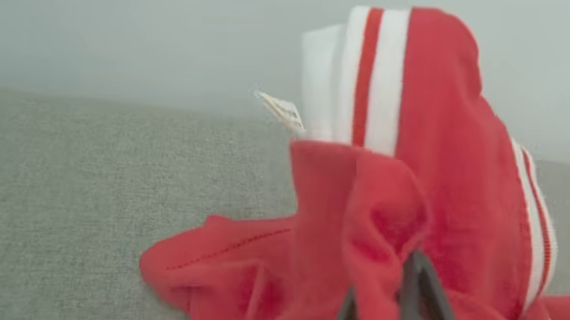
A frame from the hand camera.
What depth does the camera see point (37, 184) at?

It's roughly 23.4 cm from the lens.

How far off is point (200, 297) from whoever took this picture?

About 18.2 cm from the camera.

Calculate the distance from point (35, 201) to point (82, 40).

I'd say 23.9 cm.

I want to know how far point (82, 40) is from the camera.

42.8 cm.

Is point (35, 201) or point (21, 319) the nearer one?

It's point (21, 319).

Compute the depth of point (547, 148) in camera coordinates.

It's about 54.9 cm away.

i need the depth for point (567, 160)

That's 56.2 cm.

